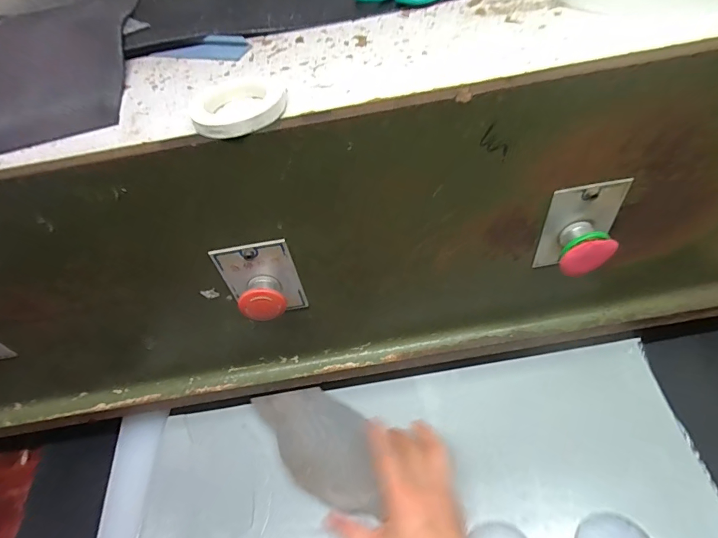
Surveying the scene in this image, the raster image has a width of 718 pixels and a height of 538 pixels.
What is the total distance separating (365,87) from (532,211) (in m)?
0.163

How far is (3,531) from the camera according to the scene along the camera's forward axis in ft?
1.552

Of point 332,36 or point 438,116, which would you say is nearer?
point 438,116

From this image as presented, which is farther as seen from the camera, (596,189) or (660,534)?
(660,534)

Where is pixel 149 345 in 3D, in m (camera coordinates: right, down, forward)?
(-0.208, 0.076, 0.414)

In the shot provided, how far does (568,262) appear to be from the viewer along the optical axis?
33.9cm

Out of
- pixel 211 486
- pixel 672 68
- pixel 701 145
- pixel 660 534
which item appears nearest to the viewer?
pixel 672 68

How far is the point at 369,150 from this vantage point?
0.892ft

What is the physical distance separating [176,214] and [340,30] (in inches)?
7.81

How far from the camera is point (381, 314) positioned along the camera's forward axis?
1.394 ft

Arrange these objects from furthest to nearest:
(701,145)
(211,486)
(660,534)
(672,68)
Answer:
(211,486) → (660,534) → (701,145) → (672,68)

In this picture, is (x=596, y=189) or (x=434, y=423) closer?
(x=596, y=189)

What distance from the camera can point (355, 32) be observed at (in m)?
0.332

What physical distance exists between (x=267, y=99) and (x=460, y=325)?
313mm

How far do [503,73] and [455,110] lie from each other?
4.3cm

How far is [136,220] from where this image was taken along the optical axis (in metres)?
0.299

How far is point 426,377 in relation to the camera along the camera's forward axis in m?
0.490

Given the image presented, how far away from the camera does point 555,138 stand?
28.1cm

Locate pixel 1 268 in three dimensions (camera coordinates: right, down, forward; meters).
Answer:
(-0.274, -0.001, 0.318)

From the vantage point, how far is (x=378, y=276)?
37.0cm

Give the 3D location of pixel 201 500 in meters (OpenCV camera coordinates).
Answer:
(-0.165, 0.243, 0.437)

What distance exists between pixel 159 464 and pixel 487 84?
49.8 cm

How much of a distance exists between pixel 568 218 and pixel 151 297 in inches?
14.16
